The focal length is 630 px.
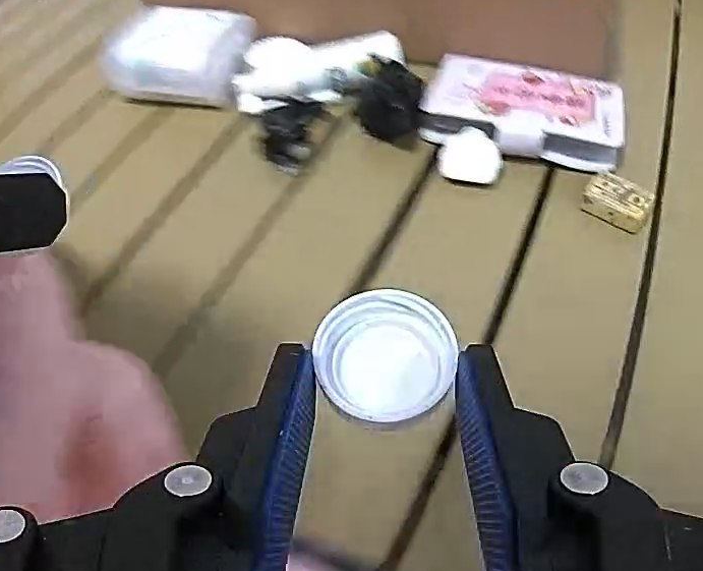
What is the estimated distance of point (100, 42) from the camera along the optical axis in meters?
0.44

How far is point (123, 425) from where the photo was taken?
20.6cm

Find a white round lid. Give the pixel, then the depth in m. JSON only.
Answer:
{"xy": [387, 355], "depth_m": 0.125}

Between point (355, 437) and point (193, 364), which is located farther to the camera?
point (193, 364)

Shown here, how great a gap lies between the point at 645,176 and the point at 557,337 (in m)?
0.11

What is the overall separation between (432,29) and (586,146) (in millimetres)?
119

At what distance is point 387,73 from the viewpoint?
31.2 centimetres

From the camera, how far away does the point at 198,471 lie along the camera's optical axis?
8.3cm

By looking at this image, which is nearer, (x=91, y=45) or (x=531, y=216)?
(x=531, y=216)

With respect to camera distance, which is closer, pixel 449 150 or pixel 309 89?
pixel 449 150

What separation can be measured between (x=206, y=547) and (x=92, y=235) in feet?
0.88

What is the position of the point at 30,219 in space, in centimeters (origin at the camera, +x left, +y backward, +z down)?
(8.1, -14.2, -1.4)

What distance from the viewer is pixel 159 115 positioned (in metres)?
0.36

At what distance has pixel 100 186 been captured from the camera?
12.97 inches

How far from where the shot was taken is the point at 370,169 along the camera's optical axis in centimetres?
31.2

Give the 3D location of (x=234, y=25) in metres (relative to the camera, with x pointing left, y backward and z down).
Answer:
(0.073, -0.354, -0.156)

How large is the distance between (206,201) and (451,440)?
173mm

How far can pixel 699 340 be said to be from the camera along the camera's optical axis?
233mm
